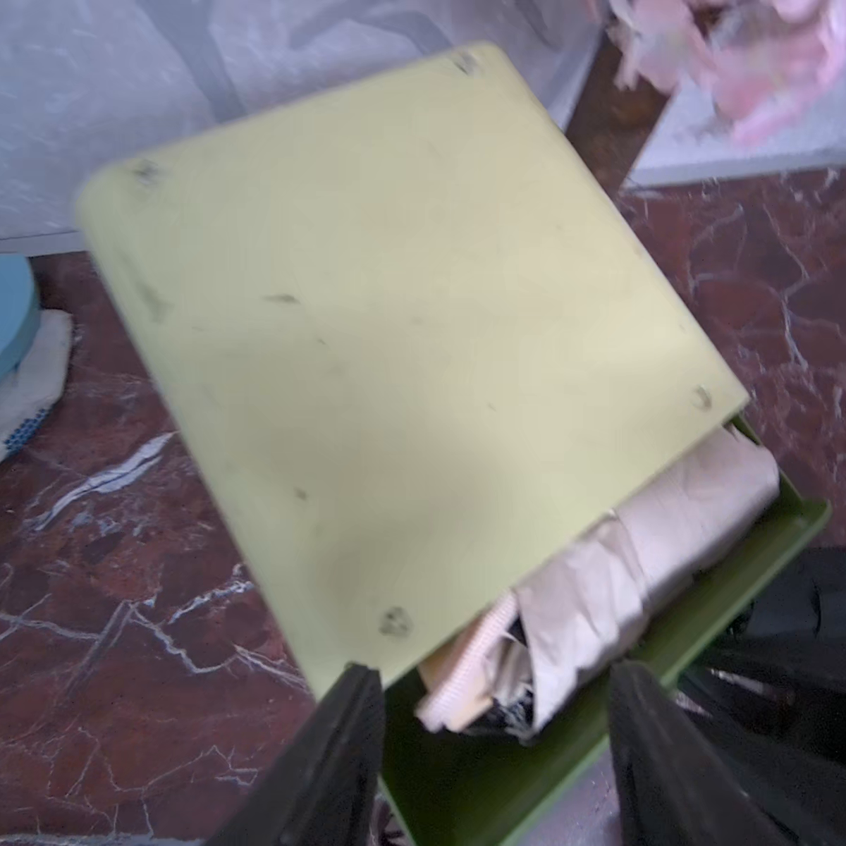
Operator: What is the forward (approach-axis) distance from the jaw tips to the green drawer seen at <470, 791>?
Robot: 3.1 centimeters
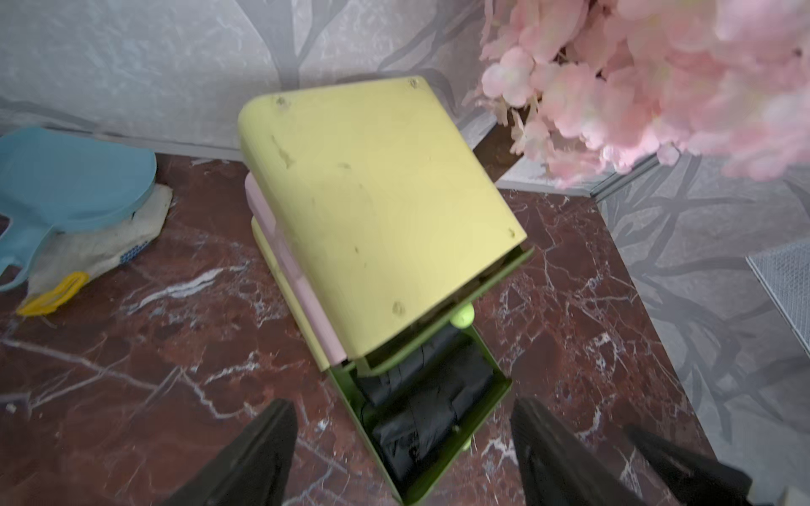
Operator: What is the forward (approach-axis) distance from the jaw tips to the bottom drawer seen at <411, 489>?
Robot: 10.3 centimeters
